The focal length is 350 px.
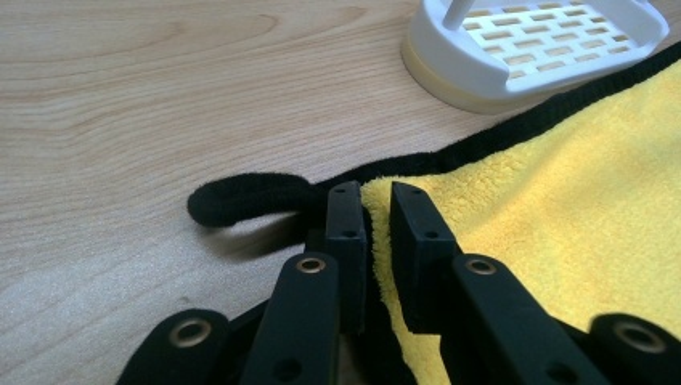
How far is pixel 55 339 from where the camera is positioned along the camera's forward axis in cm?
8.4

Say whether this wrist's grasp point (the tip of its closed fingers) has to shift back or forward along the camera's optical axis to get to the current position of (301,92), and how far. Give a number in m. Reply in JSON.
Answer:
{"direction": "forward", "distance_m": 0.031}

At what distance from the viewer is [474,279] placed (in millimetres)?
64

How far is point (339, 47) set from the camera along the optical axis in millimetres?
165

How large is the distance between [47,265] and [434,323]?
100mm

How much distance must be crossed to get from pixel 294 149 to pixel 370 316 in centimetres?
6.8

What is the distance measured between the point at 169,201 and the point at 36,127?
0.051 metres

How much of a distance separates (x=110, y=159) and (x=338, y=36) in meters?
0.114

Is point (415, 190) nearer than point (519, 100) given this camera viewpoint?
Yes

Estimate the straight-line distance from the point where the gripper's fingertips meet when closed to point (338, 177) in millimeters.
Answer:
19

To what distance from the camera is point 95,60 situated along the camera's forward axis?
0.130 metres

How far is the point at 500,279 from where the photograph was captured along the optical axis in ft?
0.211

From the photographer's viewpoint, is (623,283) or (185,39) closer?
(623,283)

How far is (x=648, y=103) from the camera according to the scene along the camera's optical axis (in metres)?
0.189

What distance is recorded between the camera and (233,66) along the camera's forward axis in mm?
144

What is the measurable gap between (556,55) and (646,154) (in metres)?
0.065

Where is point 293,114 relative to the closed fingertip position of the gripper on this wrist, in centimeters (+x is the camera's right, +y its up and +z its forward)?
(-2.8, 3.8, 2.3)

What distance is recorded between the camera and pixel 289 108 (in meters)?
0.138

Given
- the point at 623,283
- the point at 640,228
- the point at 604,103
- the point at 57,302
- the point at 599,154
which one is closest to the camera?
the point at 57,302

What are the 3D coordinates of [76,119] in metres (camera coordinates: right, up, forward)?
(-0.088, 0.025, 0.116)

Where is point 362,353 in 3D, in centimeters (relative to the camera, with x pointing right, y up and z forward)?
(0.5, -3.7, 8.1)

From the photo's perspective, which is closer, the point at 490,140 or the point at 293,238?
the point at 293,238

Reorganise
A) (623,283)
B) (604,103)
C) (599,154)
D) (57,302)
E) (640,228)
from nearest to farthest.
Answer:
(57,302)
(623,283)
(640,228)
(599,154)
(604,103)

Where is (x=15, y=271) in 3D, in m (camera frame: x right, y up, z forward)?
(-0.084, -0.020, 0.089)

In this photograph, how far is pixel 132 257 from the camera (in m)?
0.097

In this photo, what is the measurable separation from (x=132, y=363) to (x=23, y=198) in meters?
0.081

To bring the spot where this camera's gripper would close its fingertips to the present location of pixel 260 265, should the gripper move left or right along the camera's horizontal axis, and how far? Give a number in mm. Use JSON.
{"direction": "left", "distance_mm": 33}
